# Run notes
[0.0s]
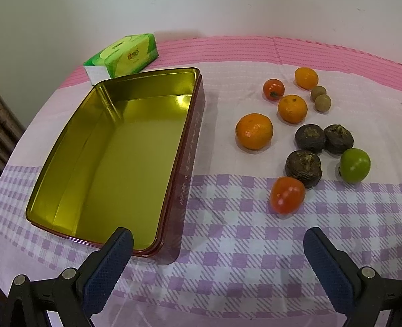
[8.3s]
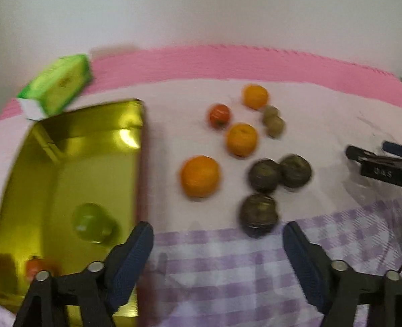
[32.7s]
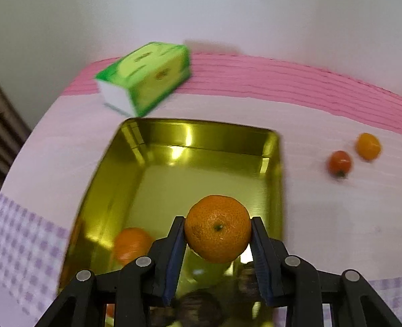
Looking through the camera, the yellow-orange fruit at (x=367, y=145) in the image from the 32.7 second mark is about 8.1 inches away.
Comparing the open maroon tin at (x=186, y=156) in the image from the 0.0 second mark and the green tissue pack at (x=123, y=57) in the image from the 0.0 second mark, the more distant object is the green tissue pack.
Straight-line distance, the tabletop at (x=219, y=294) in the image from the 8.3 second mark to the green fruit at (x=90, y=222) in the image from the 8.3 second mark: 5.0 inches.
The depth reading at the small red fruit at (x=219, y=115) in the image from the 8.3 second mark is 9.5 inches.
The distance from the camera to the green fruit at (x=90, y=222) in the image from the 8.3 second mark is 6.2 inches.
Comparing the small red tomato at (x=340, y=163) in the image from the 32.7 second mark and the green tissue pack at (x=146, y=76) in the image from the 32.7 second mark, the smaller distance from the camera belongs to the small red tomato.
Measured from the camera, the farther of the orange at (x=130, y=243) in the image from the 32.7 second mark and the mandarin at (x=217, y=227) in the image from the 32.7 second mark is the orange.
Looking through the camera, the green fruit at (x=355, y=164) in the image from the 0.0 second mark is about 6.4 inches away.
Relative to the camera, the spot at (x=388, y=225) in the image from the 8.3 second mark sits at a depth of 6.7 inches.
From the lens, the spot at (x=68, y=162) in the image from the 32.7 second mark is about 10.3 inches away.
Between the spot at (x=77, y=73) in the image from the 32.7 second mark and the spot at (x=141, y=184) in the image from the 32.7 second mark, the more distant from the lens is the spot at (x=77, y=73) in the image from the 32.7 second mark.
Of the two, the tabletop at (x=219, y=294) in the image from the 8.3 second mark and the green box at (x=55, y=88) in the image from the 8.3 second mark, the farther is the green box.
